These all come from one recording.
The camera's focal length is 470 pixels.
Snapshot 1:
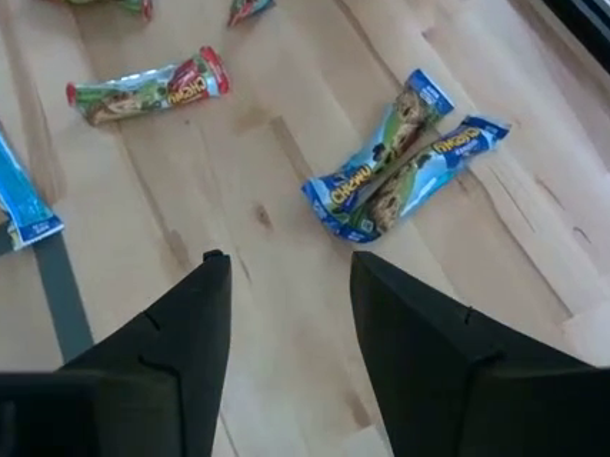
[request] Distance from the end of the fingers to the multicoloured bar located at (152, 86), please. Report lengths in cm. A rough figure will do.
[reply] 30 centimetres
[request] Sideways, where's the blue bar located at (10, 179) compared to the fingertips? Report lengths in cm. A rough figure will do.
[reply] 20 centimetres left
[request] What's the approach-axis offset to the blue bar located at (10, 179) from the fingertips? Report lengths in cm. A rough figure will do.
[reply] 24 centimetres
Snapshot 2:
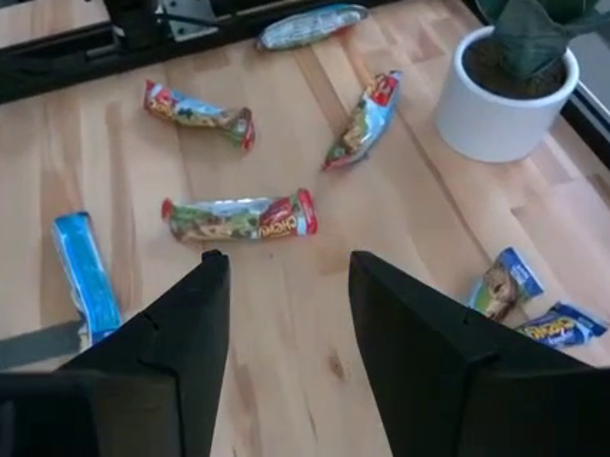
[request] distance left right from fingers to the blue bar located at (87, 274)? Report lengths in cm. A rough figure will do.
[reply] 14 centimetres left
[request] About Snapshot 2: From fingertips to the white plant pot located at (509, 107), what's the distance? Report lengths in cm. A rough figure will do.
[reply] 32 centimetres
